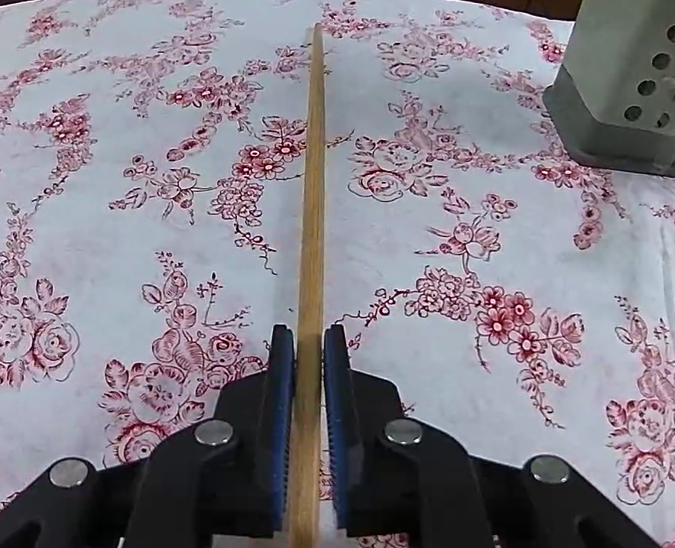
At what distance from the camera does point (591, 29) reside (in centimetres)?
16.7

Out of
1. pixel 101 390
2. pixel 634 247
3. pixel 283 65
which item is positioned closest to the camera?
pixel 101 390

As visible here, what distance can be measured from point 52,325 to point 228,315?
0.191ft

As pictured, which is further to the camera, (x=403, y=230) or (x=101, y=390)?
(x=403, y=230)

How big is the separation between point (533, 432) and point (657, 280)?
0.088 m

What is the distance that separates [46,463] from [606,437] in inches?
6.48

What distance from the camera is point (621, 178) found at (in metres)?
0.190

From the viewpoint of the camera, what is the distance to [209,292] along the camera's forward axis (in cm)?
14.3

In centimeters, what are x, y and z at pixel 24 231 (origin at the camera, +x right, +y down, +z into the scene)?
(-11.7, -1.3, 14.8)

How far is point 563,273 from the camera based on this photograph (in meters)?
0.157

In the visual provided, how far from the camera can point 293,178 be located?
0.565ft

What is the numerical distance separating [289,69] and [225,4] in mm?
84

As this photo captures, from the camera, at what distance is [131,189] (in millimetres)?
163

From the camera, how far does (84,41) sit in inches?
8.66

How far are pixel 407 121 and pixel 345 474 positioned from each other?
16.1cm

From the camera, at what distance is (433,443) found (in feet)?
0.247

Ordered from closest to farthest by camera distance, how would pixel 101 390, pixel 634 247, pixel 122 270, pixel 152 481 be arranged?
pixel 152 481 → pixel 101 390 → pixel 122 270 → pixel 634 247

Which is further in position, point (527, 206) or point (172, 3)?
point (172, 3)

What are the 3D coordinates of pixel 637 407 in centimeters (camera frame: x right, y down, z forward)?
(9.9, 4.7, 12.9)

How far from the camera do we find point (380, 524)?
0.068 meters

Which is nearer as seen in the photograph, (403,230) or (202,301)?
(202,301)

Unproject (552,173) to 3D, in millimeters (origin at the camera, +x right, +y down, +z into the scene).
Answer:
(94, -42, 187)

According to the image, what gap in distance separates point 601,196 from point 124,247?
19.2cm
